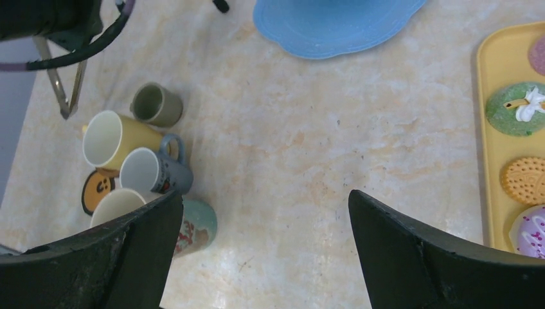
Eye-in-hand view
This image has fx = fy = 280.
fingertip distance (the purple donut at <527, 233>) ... 27 centimetres
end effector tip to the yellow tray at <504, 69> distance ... 33 centimetres
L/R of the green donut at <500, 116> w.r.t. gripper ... right
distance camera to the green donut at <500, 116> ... 29 centimetres
